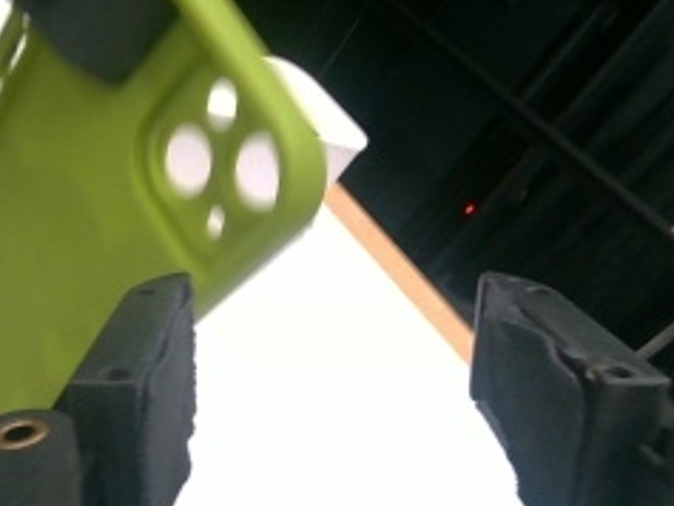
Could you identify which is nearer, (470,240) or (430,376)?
(430,376)

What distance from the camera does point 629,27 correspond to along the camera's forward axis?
1562 millimetres

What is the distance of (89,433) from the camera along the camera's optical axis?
0.063 meters

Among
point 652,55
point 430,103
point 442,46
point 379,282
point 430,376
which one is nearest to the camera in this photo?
point 430,376

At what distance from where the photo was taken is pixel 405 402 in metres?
0.385

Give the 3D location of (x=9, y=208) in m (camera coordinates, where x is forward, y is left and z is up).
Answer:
(0.146, 0.080, 0.011)

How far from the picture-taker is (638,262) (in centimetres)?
183.0

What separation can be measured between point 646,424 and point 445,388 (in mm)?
366

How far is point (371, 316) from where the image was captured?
441mm

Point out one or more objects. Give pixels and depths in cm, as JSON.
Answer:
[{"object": "case", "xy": [92, 208], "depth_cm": 13.3}]

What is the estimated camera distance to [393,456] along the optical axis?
33.9 centimetres

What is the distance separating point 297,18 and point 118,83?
1.546m

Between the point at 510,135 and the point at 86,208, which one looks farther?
the point at 510,135

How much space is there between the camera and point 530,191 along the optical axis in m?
1.839

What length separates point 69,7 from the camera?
0.110m

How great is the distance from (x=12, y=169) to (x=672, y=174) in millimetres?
2043

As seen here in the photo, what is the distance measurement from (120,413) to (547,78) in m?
1.722

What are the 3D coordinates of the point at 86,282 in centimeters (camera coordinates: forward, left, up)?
(13.9, 5.8, -0.7)
